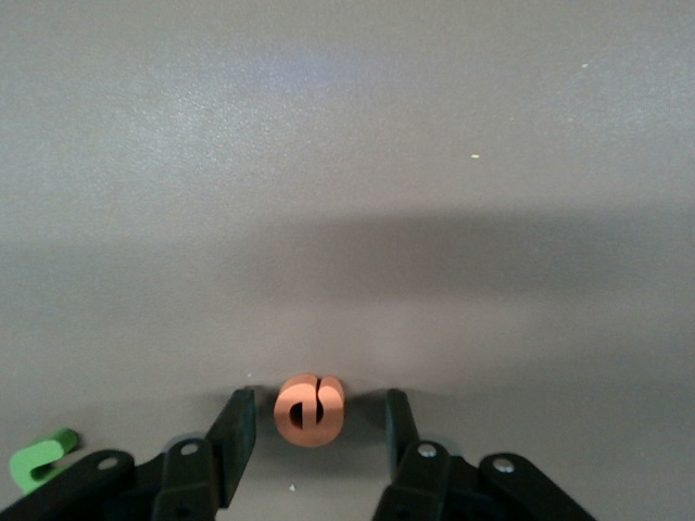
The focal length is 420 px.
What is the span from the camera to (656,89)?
0.442 ft

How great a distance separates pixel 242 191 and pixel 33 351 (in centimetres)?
10.2

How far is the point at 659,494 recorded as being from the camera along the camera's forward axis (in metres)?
0.16

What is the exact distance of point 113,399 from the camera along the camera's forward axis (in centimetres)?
16.0

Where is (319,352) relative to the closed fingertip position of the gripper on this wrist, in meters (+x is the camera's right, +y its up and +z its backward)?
(0.000, 0.027, 0.010)

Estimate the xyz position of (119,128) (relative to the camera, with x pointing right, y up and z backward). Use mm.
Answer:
(-79, 46, -143)

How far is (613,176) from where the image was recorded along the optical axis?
0.459ft

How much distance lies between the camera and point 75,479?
4.03 inches

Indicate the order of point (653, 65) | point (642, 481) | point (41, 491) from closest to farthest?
1. point (41, 491)
2. point (653, 65)
3. point (642, 481)

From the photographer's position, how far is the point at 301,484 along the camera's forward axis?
164 millimetres

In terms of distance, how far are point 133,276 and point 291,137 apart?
7.6 centimetres

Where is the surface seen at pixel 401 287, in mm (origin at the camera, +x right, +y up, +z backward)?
(18, -9, -149)

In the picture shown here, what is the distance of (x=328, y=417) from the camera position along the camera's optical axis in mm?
150

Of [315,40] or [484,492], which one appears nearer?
[484,492]

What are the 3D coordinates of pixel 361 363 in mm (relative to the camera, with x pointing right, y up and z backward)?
(4, -37, -154)

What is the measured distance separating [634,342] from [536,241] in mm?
52

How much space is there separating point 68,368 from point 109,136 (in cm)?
8.9

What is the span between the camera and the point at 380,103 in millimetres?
138

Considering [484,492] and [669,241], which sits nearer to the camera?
[484,492]

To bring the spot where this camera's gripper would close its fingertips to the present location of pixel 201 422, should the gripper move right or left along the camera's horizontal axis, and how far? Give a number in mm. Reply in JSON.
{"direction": "left", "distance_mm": 46}

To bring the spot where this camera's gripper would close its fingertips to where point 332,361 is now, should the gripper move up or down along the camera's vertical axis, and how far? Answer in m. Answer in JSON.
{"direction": "up", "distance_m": 0.023}

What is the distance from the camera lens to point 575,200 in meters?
0.14

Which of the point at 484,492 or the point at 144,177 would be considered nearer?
the point at 484,492

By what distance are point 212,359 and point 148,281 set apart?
1.45 inches

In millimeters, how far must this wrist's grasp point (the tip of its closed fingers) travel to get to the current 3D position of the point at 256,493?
41

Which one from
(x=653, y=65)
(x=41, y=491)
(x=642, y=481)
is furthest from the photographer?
(x=642, y=481)

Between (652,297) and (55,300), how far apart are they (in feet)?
0.70
